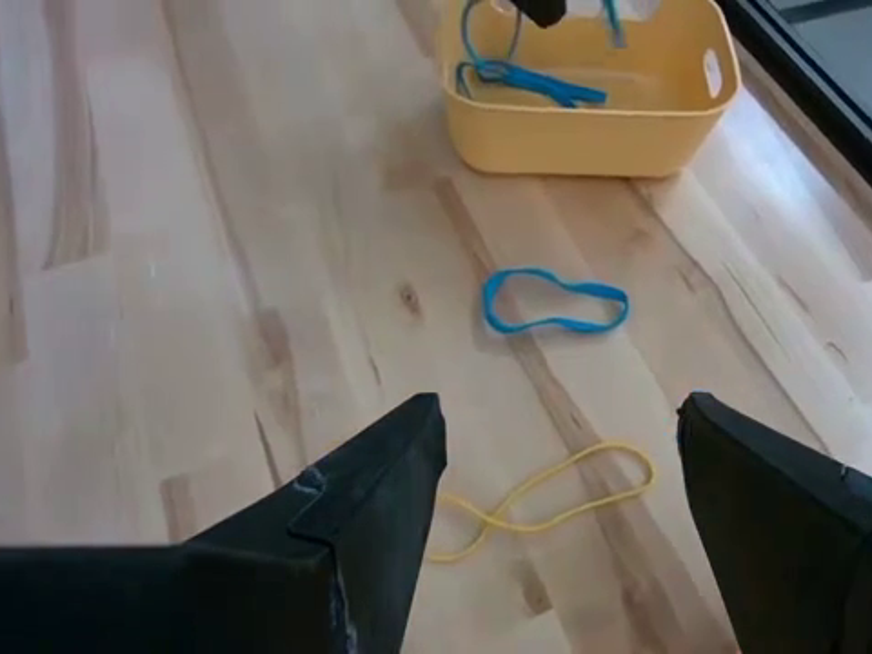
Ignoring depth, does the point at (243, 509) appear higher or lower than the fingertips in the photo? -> Lower.
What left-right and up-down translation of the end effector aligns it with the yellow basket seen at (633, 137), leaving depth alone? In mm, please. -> 48 millimeters to the right, 39 millimeters up.
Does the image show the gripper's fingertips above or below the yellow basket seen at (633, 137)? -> Below.
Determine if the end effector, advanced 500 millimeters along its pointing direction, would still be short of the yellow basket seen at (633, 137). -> No.
